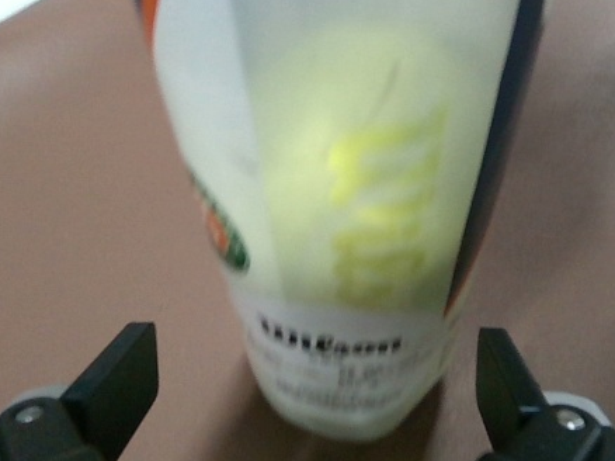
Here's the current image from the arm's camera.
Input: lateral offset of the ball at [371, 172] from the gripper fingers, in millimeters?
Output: 14 mm to the right
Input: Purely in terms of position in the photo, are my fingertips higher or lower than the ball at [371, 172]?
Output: lower
